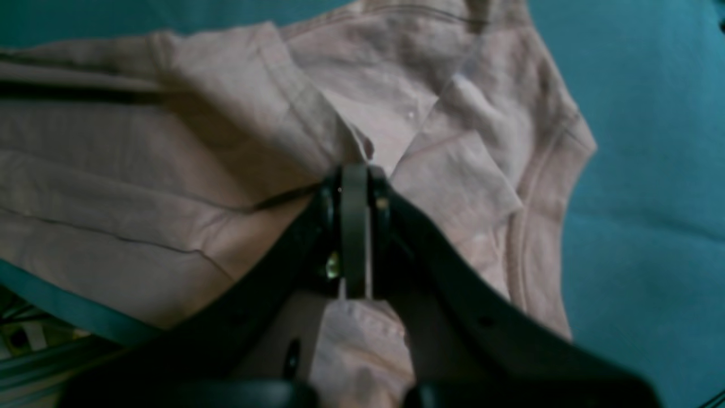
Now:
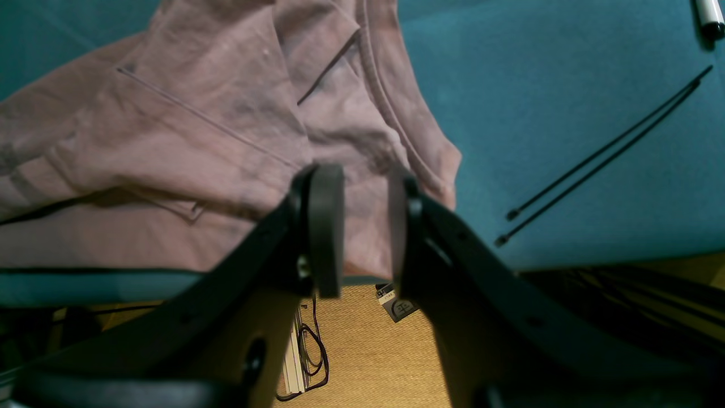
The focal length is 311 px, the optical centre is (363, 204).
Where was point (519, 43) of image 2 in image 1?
[680, 283]
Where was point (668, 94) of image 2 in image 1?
out of view
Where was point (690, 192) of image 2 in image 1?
out of view
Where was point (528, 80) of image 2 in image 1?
[677, 324]
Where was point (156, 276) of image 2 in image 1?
hidden
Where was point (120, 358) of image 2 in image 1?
on the gripper
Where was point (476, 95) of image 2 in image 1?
[617, 319]
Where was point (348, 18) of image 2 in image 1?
[510, 193]
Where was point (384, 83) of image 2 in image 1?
[525, 270]
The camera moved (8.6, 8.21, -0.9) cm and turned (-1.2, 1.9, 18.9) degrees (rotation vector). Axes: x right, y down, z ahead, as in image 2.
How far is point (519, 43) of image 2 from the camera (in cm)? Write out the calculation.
In image 1: (680, 283)
Lens distortion: small
With the camera's turn undone = (680, 283) rotated by (1.2, -1.9, -18.9) degrees = (666, 172)
Disparity in x = 666 - 519 = 147 px
Pixels from centre = 666 - 363 = 303 px
Depth = (focal length * move right - pixels from centre * move ahead) / disparity = (311 * 8.6 - 303 * (-0.9)) / 147 = (2674.6 - (-272.7)) / 147 = 2947.3 / 147 = 20.0 cm
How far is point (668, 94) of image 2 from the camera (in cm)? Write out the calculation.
In image 1: out of view, so can't triangulate
Depth by eye ~ 18.4 cm
